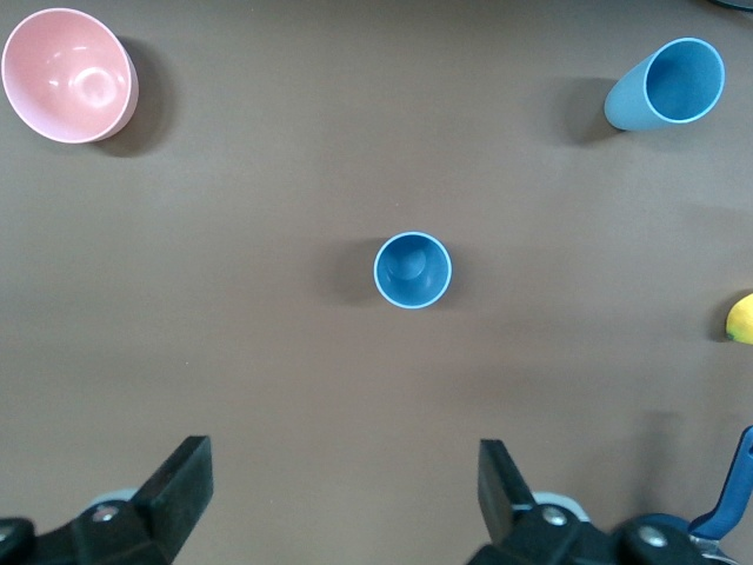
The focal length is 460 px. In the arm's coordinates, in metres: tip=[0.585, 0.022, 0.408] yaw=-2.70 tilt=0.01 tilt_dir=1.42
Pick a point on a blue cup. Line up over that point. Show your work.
Blue cup: pixel (412, 264)
Where the gripper would land: (369, 292)
Error right in the picture ≈ 0.053 m
Error up in the picture ≈ 0.035 m
Picture right, in the arm's axes = (cos(yaw), sin(yaw)) = (cos(-2.70), sin(-2.70)) = (-0.904, -0.427)
Picture up, in the arm's axes = (-sin(yaw), cos(yaw)) = (0.427, -0.904)
Move = error right × picture right + error up × picture up = 0.053 × (-0.904, -0.427) + 0.035 × (0.427, -0.904) = (-0.033, -0.054) m
Goal = tip + move = (0.585, 0.022) + (-0.033, -0.054) = (0.552, -0.032) m
Length of the move = √((-0.033)² + (-0.054)²) = 0.063 m
Lined up before moving (within 0.02 m)? 0.063 ≥ 0.02, so no
